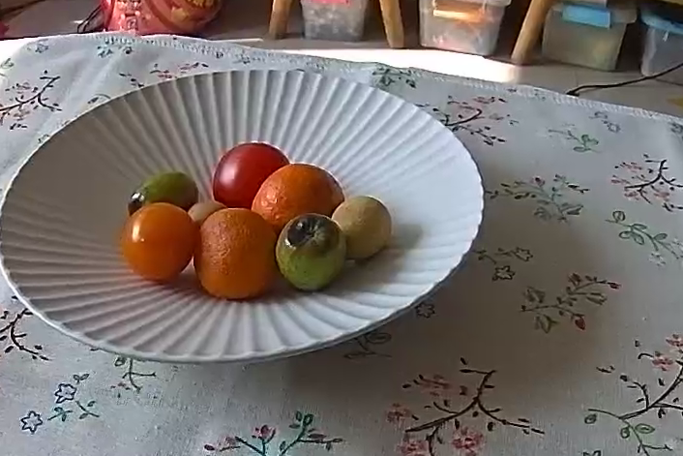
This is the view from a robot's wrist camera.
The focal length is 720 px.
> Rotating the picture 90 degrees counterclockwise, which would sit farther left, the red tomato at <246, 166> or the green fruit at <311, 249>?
The red tomato.
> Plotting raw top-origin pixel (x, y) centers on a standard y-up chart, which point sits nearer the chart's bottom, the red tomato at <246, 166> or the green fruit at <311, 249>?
The red tomato.
